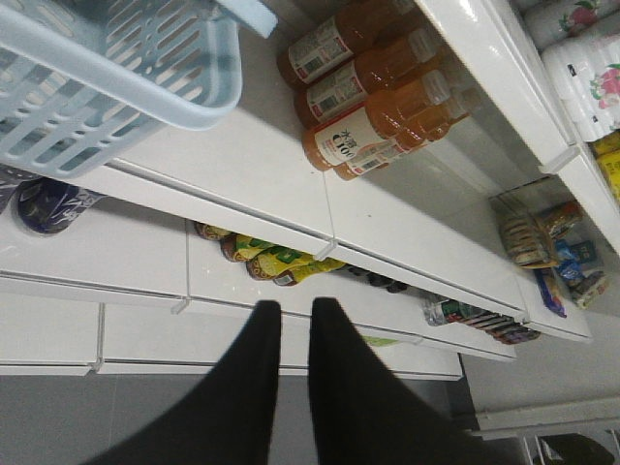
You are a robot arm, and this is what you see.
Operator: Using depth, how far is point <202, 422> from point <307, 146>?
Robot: 61.3 centimetres
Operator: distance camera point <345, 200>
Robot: 71.3 centimetres
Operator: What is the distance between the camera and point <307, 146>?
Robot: 66.8 centimetres
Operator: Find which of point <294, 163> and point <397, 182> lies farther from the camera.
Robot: point <397, 182>
